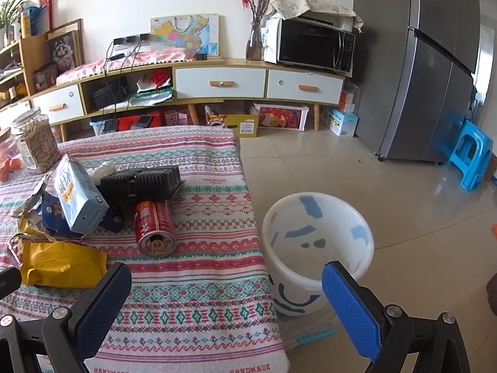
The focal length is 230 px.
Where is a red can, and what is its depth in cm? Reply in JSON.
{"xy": [153, 222], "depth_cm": 25.0}
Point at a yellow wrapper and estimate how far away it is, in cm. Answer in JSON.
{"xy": [59, 264], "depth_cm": 20.3}
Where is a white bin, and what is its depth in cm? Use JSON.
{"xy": [309, 229], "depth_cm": 43.8}
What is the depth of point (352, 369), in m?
0.377
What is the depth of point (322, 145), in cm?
119.1
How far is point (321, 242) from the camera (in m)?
0.444
